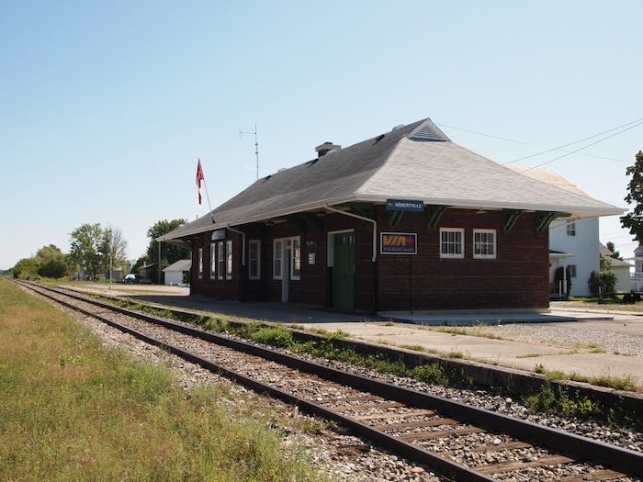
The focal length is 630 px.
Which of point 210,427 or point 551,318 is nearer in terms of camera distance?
point 210,427

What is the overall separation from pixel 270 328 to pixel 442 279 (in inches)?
272

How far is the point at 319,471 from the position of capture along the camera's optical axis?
4562mm

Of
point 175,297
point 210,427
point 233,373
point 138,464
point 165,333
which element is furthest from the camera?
point 175,297

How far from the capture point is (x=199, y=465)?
169 inches

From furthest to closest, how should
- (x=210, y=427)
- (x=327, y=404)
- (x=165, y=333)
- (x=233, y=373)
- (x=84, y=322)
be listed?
(x=84, y=322), (x=165, y=333), (x=233, y=373), (x=327, y=404), (x=210, y=427)

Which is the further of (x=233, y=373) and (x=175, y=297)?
(x=175, y=297)

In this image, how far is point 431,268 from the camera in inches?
736

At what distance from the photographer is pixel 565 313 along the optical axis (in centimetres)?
2152

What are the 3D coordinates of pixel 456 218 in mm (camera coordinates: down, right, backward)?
(-703, 4122, -19156)

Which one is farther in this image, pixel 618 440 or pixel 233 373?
pixel 233 373

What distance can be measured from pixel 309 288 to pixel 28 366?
14503 mm

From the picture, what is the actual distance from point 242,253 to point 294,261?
3367 millimetres

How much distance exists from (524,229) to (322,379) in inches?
526

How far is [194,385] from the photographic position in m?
7.79

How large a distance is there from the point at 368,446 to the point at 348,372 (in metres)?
3.87

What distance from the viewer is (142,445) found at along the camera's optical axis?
4754 mm

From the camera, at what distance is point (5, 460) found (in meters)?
4.51

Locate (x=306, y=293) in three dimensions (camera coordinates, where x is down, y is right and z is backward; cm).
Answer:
(190, -55, -2272)

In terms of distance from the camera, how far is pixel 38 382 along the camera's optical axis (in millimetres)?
7246

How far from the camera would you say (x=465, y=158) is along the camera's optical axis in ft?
74.0

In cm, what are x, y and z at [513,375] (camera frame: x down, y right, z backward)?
(162, 232, -757)

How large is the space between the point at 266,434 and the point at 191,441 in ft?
2.01
